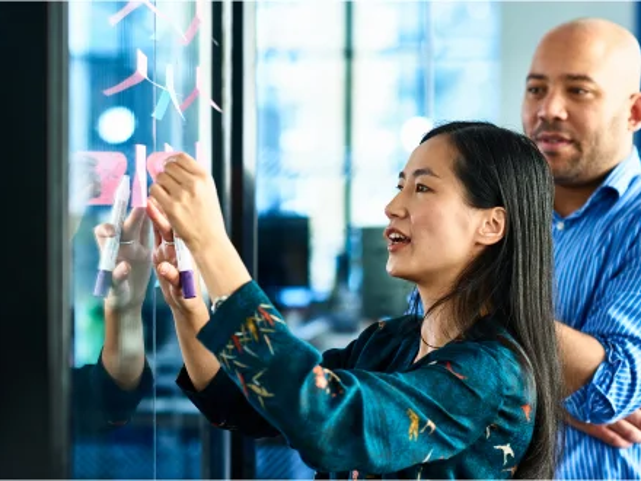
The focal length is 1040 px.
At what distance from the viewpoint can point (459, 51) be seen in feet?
27.0

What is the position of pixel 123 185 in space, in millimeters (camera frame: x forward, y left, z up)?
(1152, 219, 61)

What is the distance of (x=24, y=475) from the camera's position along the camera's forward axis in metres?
0.77

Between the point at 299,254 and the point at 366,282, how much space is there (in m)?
0.86

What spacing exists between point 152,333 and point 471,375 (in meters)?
0.49

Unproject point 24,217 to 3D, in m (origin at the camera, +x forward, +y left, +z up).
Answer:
(0.75, 0.21, 0.02)

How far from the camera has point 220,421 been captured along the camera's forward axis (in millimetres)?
1284

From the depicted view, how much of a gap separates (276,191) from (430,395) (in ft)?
24.0

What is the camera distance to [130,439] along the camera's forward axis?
1.29 metres

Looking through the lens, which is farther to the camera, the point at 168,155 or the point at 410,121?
the point at 410,121

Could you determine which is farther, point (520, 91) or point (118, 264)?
point (520, 91)

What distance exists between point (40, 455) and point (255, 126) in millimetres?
1171

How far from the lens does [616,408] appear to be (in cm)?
150

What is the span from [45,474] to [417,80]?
26.0 ft

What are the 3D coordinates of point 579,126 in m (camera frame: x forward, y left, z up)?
(1.74, -0.43, 0.19)

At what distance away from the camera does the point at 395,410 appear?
1008 mm

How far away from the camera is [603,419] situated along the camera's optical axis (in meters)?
1.54

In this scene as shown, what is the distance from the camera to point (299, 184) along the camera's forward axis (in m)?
8.23

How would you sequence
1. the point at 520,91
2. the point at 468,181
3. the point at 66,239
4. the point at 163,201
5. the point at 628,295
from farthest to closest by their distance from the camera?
the point at 520,91
the point at 628,295
the point at 468,181
the point at 163,201
the point at 66,239

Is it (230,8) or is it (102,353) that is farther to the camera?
(230,8)

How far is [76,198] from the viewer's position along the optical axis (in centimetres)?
94

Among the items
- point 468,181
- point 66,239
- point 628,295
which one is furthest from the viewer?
point 628,295

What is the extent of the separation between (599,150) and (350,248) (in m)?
5.99
